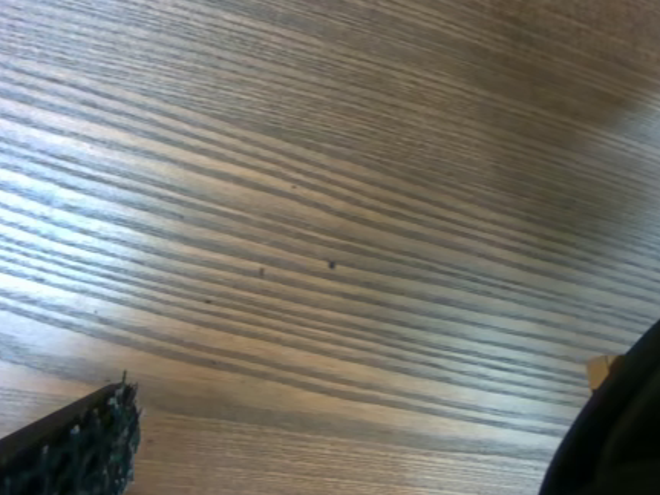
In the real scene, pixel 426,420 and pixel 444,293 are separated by 0.08 metres, point to point.
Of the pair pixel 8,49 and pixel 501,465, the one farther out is pixel 501,465.
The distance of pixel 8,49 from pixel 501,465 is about 0.30 metres.
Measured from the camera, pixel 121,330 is 0.23 metres away.
